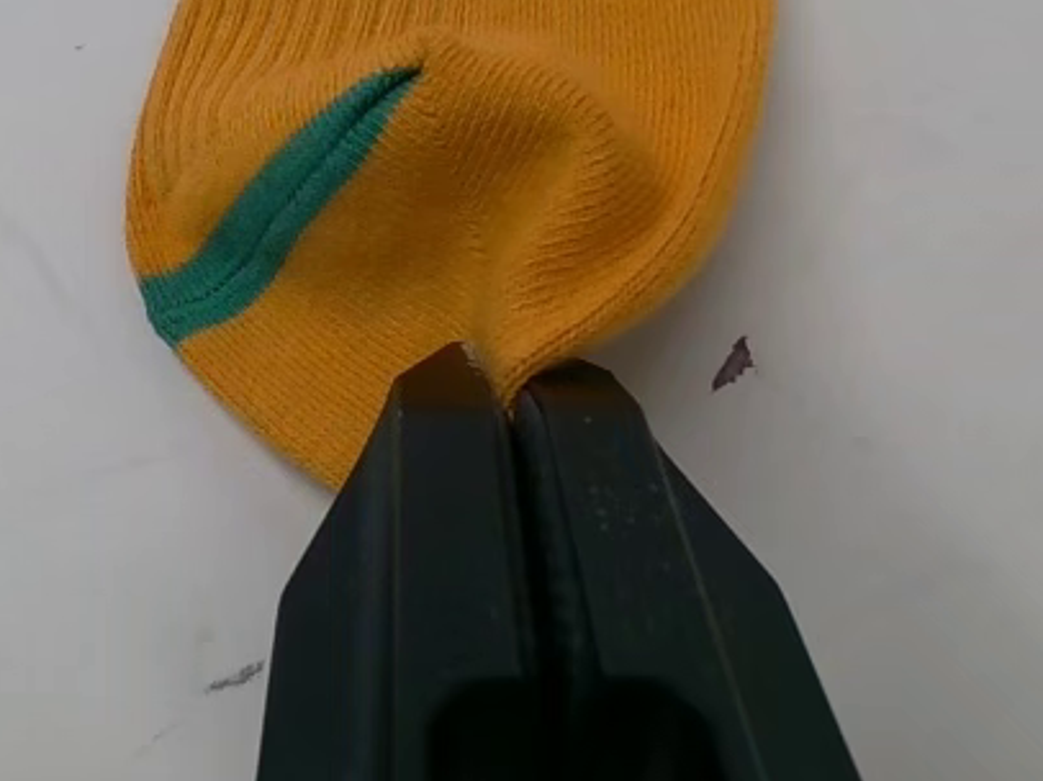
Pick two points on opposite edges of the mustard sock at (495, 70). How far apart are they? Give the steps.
Actual span ≈ 7.3 cm
Edges: (157, 70), (761, 70)
Span in pixels = 761 - 157 = 604 px
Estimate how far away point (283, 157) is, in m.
0.10
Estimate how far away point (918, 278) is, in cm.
11.0
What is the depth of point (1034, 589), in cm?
9.5
